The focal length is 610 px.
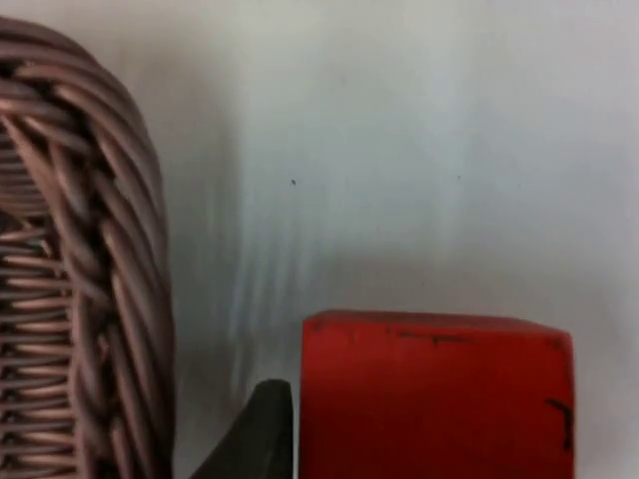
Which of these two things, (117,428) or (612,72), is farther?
(612,72)

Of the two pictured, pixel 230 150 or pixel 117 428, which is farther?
pixel 230 150

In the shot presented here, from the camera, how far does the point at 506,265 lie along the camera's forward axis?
14.7 centimetres

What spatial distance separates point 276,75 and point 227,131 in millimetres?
19

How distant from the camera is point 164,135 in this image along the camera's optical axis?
15.8cm

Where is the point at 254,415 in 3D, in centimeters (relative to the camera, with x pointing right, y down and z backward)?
(-1.0, 2.6, -9.9)

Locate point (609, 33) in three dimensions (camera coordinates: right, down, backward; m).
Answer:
(0.070, -0.054, -0.147)

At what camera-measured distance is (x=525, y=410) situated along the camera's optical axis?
9.9 centimetres

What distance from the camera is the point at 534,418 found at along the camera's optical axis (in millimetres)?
99

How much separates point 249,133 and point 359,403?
3.22 inches

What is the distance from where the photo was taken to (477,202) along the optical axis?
148mm

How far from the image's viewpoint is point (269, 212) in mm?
154

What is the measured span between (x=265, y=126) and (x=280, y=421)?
0.274 ft

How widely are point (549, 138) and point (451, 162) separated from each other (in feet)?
0.077

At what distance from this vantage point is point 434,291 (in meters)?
0.148

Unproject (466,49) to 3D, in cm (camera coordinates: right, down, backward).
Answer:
(3.6, -5.1, -15.1)

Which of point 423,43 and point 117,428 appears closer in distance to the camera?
point 117,428

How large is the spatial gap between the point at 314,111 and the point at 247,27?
28 millimetres

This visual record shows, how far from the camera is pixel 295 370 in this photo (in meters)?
0.151

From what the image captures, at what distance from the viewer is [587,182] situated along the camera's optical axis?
14.5 cm

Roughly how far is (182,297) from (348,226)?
46 mm
